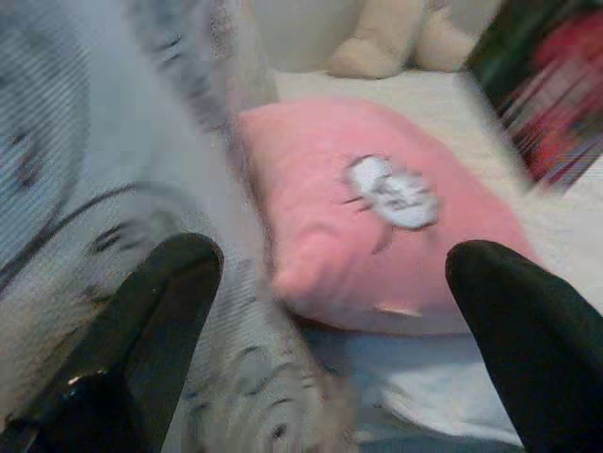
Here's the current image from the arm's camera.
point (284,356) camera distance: 178 millimetres.
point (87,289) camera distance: 89 millimetres.
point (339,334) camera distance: 340 millimetres.
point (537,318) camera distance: 71 millimetres.
